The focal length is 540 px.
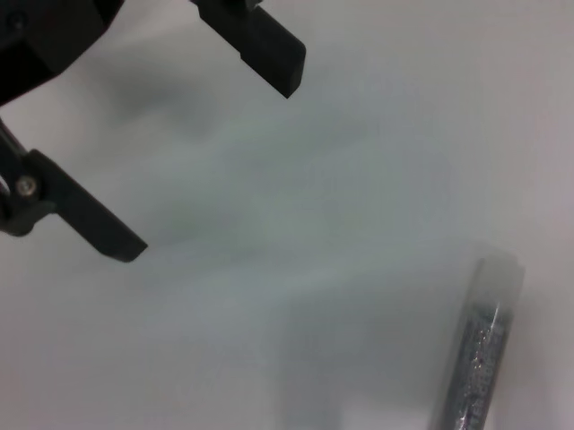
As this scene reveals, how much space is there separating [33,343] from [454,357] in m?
0.160

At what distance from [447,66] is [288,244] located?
9.6cm

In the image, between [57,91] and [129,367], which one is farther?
[57,91]

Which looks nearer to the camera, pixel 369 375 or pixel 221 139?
pixel 369 375

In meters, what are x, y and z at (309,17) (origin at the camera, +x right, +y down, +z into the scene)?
(0.007, -0.084, 0.230)

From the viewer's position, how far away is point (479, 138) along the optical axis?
8.36 inches

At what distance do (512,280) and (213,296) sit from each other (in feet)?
0.367

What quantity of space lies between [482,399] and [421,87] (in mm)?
119

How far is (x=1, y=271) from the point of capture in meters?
0.221

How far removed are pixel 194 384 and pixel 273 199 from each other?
7.7 cm

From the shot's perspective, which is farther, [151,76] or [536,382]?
[151,76]

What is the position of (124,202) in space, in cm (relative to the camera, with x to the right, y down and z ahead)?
(-6.9, -0.6, 22.2)

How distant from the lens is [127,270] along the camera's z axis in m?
0.216

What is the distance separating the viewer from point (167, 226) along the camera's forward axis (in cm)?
21.8

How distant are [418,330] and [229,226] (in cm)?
8.2

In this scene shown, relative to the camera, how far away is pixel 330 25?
0.228 meters

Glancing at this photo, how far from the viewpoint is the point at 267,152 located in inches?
8.65

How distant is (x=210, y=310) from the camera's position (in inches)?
8.24

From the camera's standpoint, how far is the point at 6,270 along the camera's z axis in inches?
8.69

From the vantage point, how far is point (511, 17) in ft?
0.724

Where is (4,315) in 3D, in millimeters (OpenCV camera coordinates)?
(-114, 39, 217)
